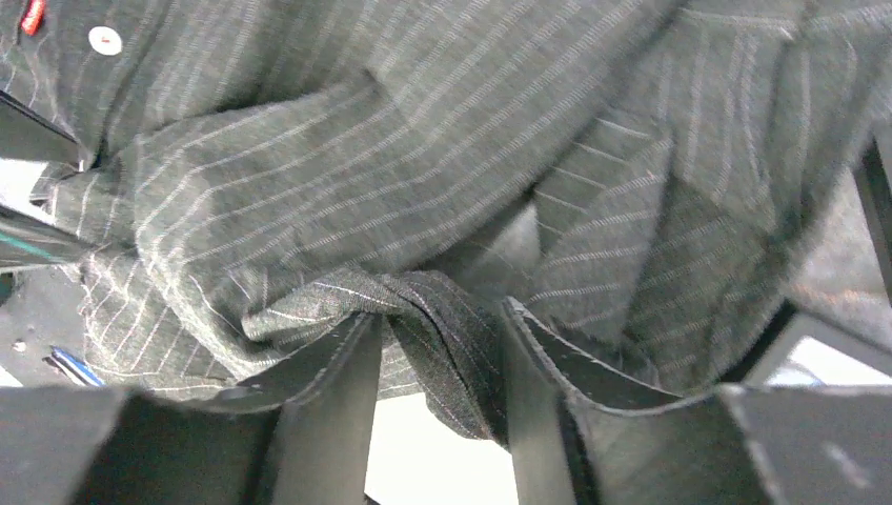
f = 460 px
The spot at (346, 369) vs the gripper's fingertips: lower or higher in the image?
lower
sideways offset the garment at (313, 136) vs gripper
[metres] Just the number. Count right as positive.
-0.051
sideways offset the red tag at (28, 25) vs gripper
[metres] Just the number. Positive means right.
-0.198
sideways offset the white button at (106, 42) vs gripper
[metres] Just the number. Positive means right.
-0.148
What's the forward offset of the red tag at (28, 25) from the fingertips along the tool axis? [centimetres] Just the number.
14.1
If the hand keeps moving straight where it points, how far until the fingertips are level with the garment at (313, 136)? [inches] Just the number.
2.9
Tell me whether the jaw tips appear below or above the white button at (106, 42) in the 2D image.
below
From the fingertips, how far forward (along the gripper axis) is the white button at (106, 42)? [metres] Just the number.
0.118
